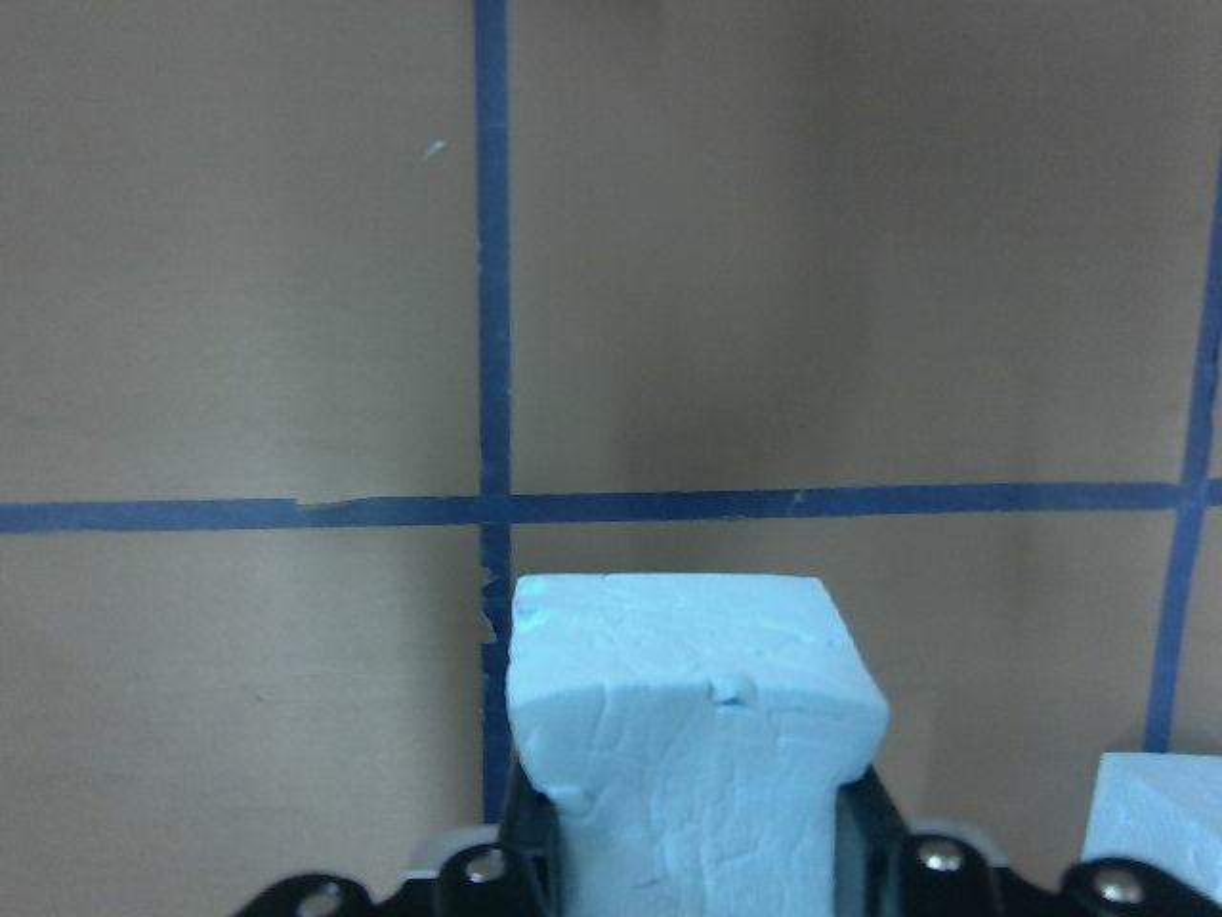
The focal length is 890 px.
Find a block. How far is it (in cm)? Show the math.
Pixel: (694, 711)
Opposite edges: (518, 745), (877, 745)
Size in pixels = 877 − 518 = 359 px
Real size ≈ 5.3 cm
Distance from the camera = focal length × real size / size in pixels = 890 × 5.3 / 359 = 13.1 cm
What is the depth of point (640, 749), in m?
0.13
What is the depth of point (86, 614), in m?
0.29
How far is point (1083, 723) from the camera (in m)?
0.32
